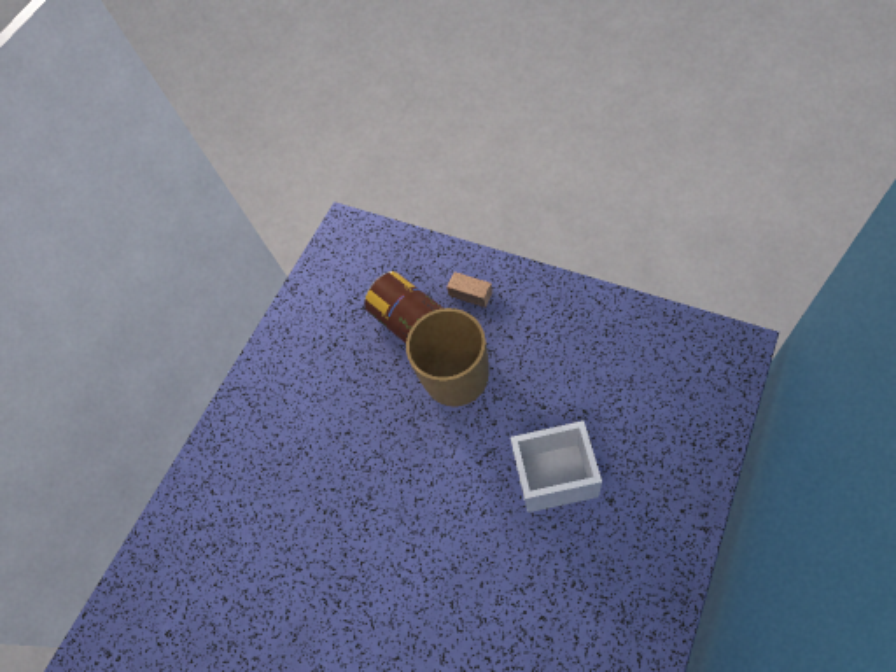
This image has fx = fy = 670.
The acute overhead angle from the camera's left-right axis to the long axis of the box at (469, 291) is 24°.
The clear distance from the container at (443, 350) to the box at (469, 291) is 7 cm.
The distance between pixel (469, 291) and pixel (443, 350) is 10 cm.
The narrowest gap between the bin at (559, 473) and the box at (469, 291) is 23 cm.
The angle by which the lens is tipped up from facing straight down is 28°.
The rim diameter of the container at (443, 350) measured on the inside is 10 cm.
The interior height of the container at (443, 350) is 10 cm.
